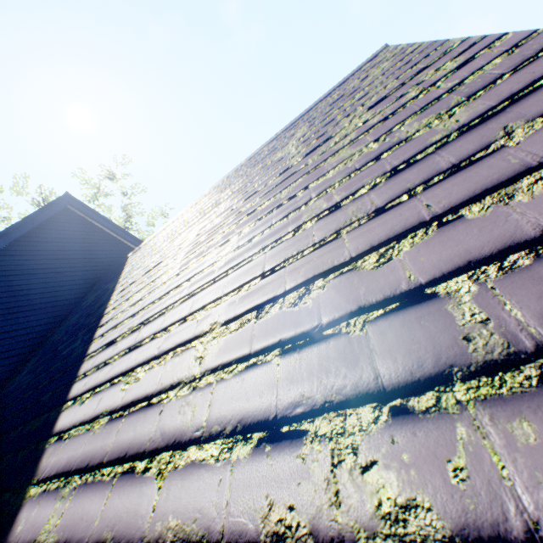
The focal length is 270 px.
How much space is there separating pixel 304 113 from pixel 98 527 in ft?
21.0

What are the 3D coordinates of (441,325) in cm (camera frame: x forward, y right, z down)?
(89, 56, 18)

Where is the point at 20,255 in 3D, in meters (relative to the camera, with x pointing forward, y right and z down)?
(8.09, -7.47, -0.47)

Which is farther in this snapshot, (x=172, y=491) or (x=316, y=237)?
(x=316, y=237)

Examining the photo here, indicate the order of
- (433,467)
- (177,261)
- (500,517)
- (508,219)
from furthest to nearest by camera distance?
1. (177,261)
2. (508,219)
3. (433,467)
4. (500,517)

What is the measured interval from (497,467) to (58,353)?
20.2ft

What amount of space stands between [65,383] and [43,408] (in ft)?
1.02

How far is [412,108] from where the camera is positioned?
2250 millimetres

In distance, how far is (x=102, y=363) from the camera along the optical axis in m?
2.88

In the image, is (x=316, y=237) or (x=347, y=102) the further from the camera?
(x=347, y=102)

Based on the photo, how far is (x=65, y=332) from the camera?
6.11 meters

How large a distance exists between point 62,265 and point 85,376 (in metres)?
7.80

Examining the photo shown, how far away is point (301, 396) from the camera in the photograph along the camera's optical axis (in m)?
1.04

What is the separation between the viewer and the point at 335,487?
2.52 feet

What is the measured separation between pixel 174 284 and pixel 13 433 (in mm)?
2613

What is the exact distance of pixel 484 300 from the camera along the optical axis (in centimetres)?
85

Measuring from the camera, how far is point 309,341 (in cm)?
121

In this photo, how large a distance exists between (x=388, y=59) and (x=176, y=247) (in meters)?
4.39

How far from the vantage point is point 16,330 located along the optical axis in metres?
7.24

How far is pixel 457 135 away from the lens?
1.57 metres

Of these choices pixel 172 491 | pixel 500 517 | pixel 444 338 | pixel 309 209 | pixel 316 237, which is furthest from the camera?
pixel 309 209

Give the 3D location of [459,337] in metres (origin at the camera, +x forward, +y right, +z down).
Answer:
(0.83, 0.57, 0.20)

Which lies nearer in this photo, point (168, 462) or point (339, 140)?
point (168, 462)
